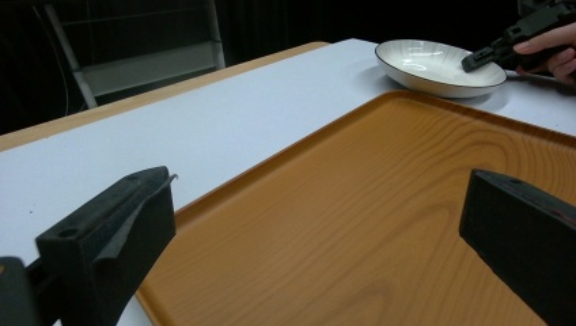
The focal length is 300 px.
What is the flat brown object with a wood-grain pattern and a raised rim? A wood-grain tray
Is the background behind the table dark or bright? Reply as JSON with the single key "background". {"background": "dark"}
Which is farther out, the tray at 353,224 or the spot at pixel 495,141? the spot at pixel 495,141
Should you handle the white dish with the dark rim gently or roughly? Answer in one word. Gently
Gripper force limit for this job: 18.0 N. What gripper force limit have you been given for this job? The gripper force limit for this job is 18.0 N.
